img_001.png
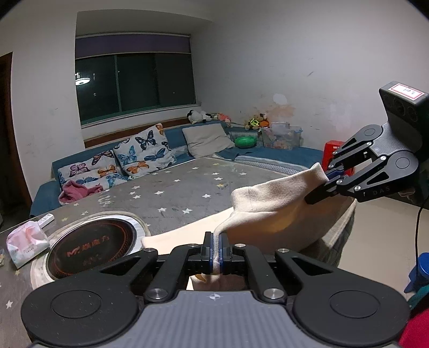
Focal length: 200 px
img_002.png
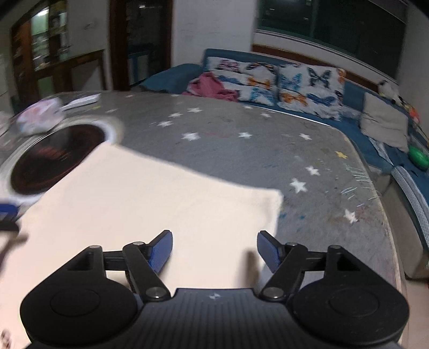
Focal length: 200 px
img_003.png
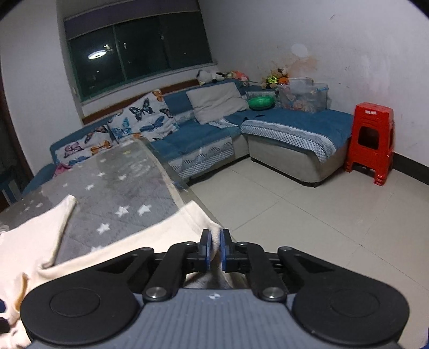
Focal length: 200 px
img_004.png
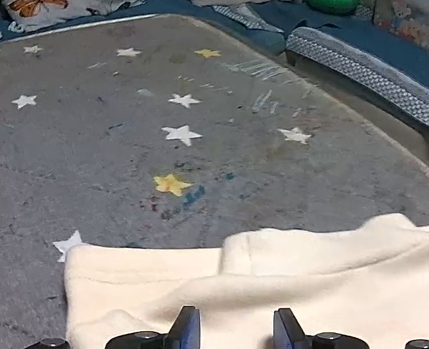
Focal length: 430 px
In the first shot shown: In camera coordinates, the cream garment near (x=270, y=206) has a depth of 18.7 cm.
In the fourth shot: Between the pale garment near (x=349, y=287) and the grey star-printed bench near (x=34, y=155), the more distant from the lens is the grey star-printed bench.
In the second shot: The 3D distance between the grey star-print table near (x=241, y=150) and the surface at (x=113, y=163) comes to 20.0 cm.
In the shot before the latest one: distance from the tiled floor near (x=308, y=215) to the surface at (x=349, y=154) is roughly 62.7 cm
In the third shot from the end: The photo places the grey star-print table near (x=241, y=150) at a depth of 31.9 cm.
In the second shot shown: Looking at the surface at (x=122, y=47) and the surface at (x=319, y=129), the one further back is the surface at (x=122, y=47).
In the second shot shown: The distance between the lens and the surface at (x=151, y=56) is 286.7 cm.
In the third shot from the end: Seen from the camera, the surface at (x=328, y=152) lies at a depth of 34.8 cm.
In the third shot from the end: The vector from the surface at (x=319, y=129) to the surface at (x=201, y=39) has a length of 174.7 cm.
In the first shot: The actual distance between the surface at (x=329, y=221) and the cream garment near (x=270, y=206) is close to 14.7 cm.
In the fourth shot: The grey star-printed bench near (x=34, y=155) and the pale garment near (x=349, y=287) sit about 22.2 cm from each other.
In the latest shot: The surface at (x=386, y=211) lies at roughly 26.9 cm from the camera.
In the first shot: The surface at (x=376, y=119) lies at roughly 142.4 cm from the camera.
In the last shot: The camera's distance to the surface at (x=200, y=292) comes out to 17.3 cm.
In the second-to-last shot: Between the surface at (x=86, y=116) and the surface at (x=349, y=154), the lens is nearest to the surface at (x=349, y=154).
